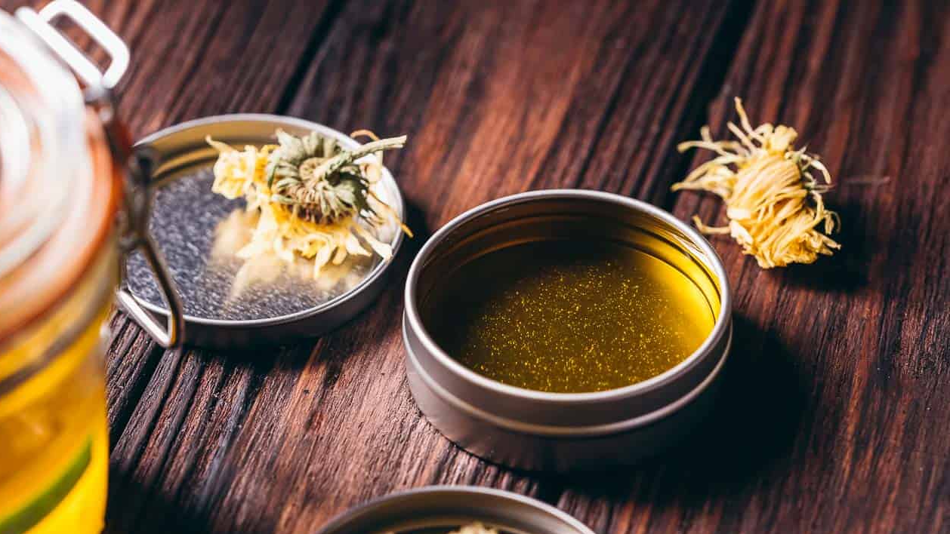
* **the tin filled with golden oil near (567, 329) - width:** 6.3 centimeters
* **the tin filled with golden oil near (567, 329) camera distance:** 43.8 centimeters
